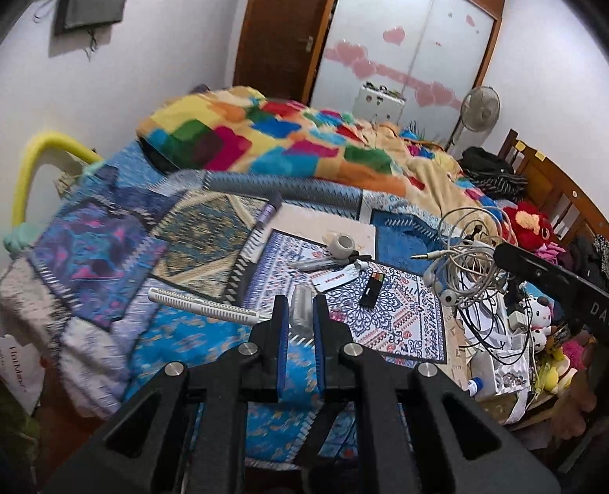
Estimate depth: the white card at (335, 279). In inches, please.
14.3
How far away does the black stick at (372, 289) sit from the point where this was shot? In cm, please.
36.3
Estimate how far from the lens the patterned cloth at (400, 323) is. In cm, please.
33.4
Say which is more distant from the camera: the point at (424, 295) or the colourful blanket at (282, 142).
colourful blanket at (282, 142)
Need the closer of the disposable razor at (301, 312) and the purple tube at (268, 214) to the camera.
disposable razor
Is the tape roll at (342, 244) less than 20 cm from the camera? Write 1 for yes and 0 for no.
0
